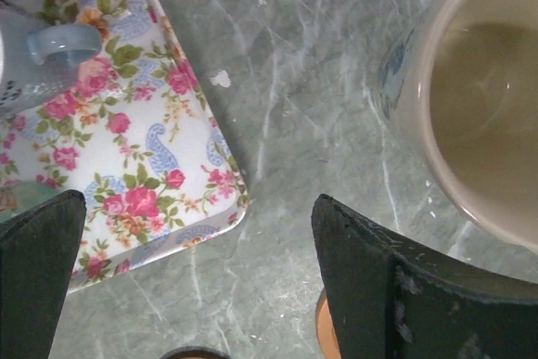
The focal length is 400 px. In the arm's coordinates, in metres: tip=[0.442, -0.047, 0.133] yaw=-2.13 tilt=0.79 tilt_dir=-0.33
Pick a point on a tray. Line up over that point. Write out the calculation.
Tray: at (121, 142)
Going straight down, the gripper lands at: (243, 157)
Error right in the picture ≈ -0.085 m
Error up in the picture ≈ 0.007 m
Picture right, in the arm's axes = (cos(yaw), sin(yaw)) = (cos(-2.13), sin(-2.13)) = (-0.531, -0.848)
Picture up, in the arm's axes = (-sin(yaw), cos(yaw)) = (0.848, -0.531)
Move = error right × picture right + error up × picture up = -0.085 × (-0.531, -0.848) + 0.007 × (0.848, -0.531) = (0.051, 0.068) m
New position = tip + move = (0.442, -0.047) + (0.051, 0.068) = (0.493, 0.021) m
Length of the move = √(0.051² + 0.068²) = 0.085 m
Lined up to begin with (within 0.02 m)? 0.085 ≥ 0.02, so no
